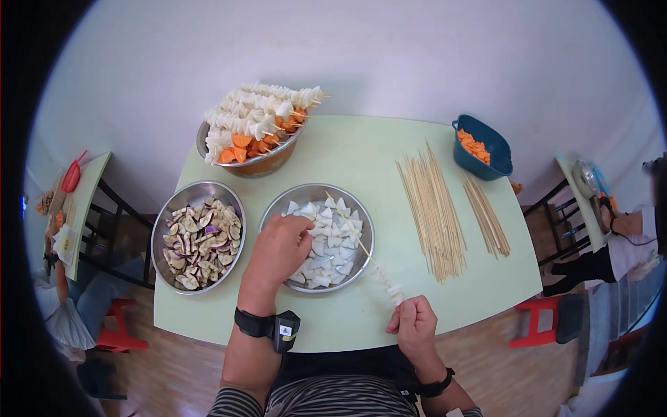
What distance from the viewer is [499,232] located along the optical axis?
452 mm

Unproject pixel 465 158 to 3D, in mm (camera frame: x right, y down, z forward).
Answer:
(316, -127, 506)

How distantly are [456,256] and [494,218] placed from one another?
17.7cm

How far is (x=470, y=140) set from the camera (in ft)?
1.833

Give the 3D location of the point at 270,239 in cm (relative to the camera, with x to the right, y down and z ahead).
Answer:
(-10.9, 4.7, 28.6)

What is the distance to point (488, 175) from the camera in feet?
1.615

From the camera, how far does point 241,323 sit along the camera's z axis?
249 millimetres

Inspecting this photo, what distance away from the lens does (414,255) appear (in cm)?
48.9

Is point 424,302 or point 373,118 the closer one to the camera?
point 424,302

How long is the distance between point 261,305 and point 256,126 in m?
0.275

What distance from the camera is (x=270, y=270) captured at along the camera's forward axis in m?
0.267

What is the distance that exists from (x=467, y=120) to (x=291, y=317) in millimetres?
690

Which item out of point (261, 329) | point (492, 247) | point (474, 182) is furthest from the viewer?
point (474, 182)

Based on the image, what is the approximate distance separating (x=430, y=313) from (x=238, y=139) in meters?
0.428

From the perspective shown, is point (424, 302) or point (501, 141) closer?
point (424, 302)

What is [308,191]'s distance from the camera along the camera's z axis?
45.1 cm

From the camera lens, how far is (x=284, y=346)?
0.860ft

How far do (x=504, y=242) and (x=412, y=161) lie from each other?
0.329 meters

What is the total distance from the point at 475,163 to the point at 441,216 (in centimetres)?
19.1

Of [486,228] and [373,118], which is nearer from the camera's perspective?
[486,228]

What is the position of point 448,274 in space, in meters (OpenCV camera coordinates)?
(0.210, 0.144, 0.397)

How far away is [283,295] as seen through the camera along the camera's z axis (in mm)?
336

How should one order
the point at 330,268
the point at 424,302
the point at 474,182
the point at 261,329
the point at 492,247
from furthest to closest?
1. the point at 474,182
2. the point at 492,247
3. the point at 330,268
4. the point at 424,302
5. the point at 261,329
